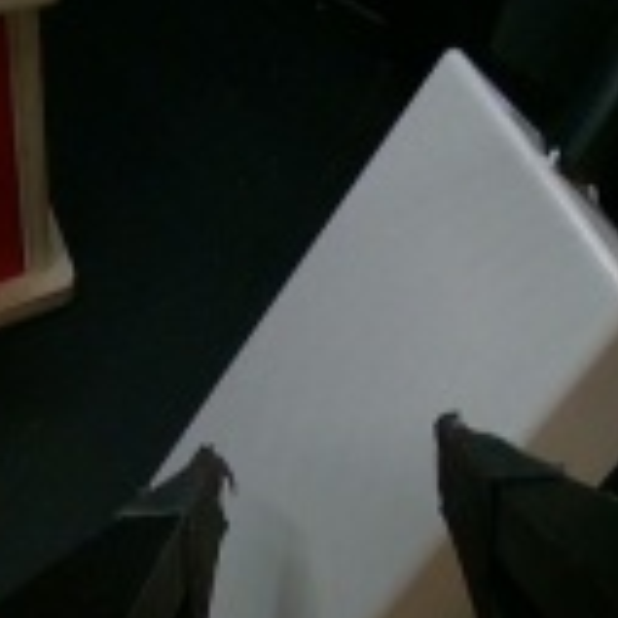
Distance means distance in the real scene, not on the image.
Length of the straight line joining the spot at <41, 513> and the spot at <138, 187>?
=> About 0.125 meters.
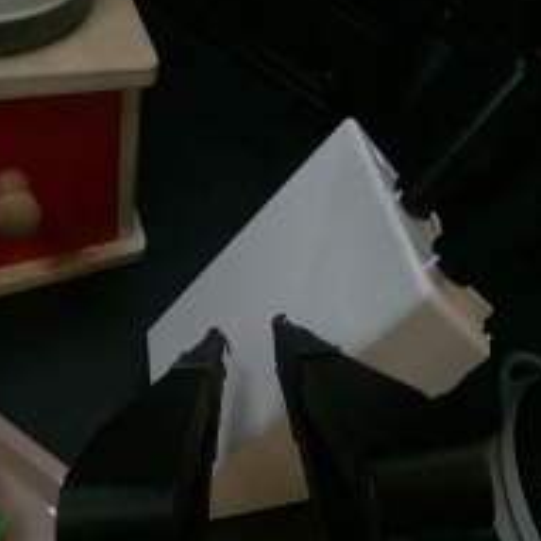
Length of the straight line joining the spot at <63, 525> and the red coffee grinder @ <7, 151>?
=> About 0.186 meters.
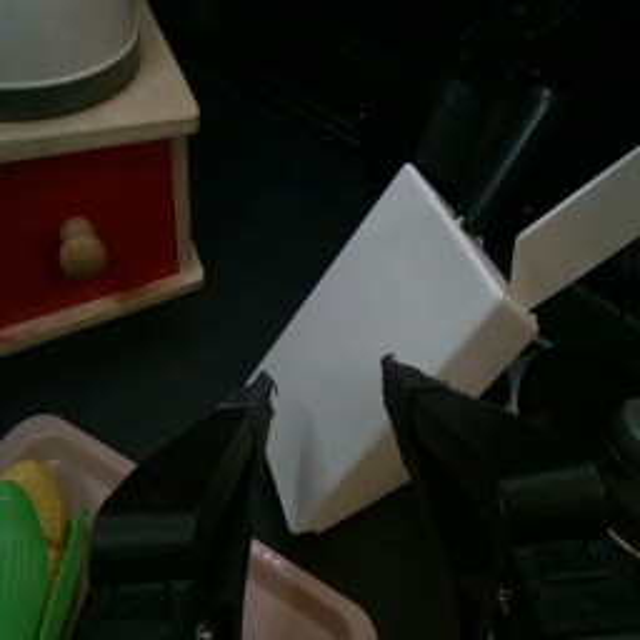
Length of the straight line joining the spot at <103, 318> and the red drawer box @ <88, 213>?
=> About 0.061 meters.
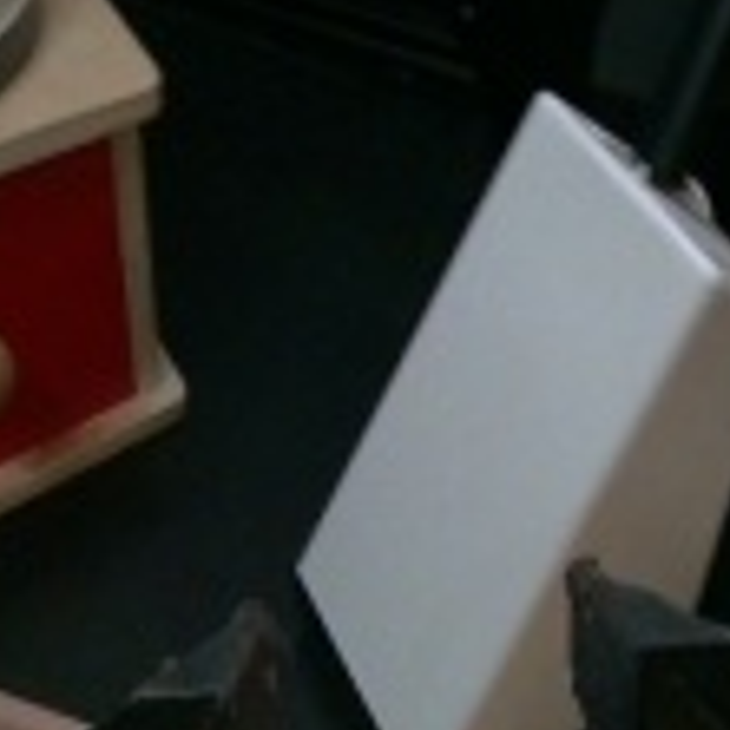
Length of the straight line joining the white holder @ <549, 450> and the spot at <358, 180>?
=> About 0.237 meters.
